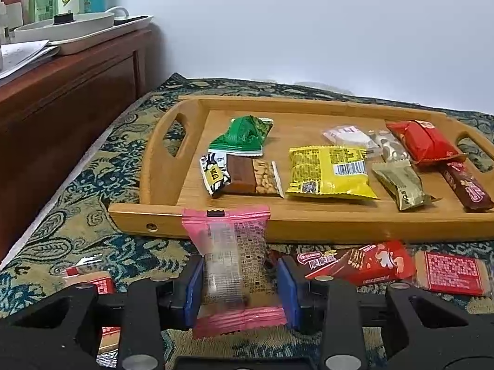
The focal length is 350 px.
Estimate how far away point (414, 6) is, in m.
0.559
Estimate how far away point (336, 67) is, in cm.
64.7
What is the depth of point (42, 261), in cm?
22.9
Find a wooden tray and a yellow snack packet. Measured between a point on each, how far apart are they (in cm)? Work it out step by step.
Wooden tray: at (171, 185), depth ~ 28.0 cm
Yellow snack packet: at (321, 170), depth ~ 28.7 cm
Difference across the image ~ 12.5 cm
Depth difference = 28.7 - 28.0 = 0.7 cm
Total distance = sqrt(difference across the image**2 + depth difference**2) = sqrt(12.5**2 + 0.7**2) = 12.5 cm
